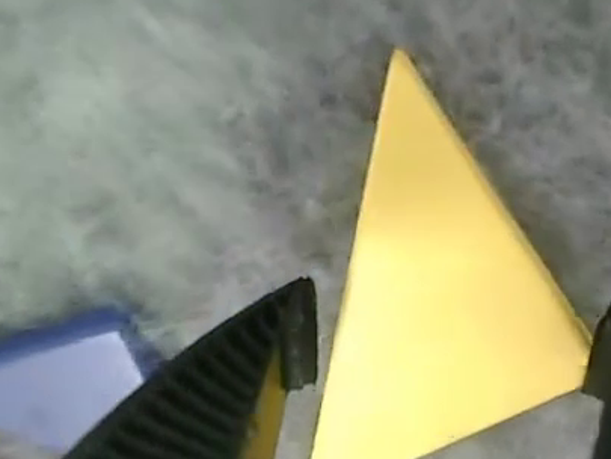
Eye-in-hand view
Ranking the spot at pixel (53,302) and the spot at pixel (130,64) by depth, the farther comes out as the spot at pixel (53,302).
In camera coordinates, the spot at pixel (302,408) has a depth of 6 inches.
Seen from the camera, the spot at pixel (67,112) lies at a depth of 5 inches.
